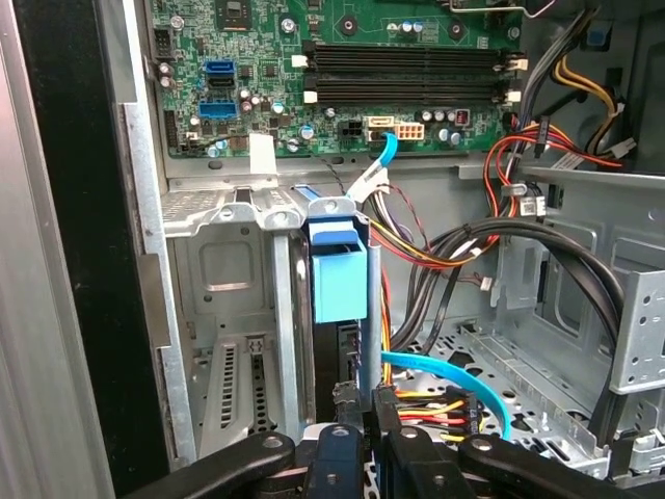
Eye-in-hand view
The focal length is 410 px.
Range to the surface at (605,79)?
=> around 0.329 m
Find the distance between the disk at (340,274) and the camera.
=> around 0.157 m
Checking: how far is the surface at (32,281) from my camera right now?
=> around 0.286 m
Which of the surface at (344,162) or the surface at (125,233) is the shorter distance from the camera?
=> the surface at (125,233)
